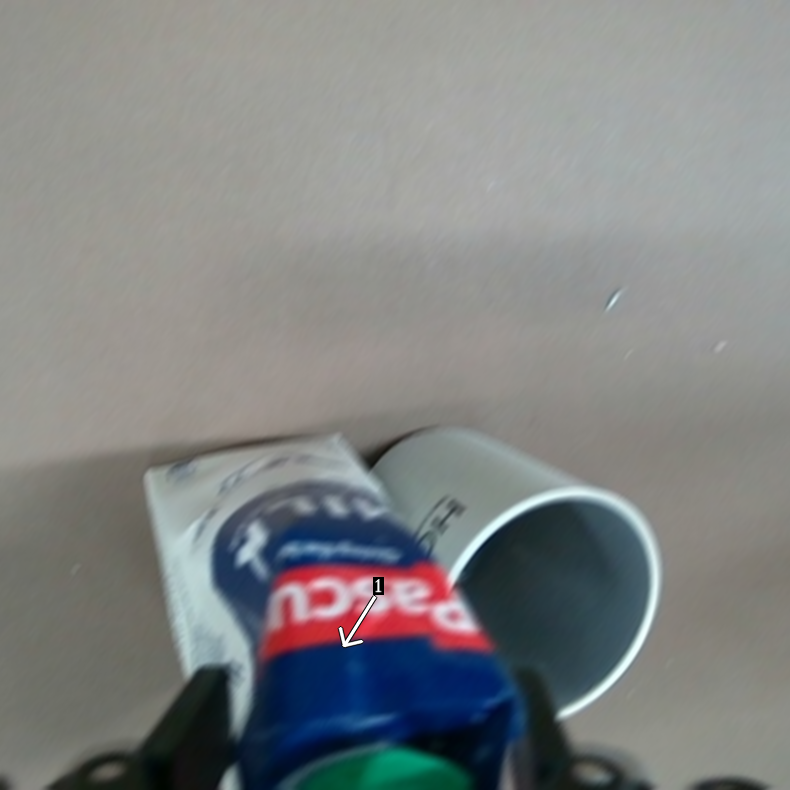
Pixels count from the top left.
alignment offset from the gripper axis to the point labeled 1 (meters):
left 0.002 / up 0.031
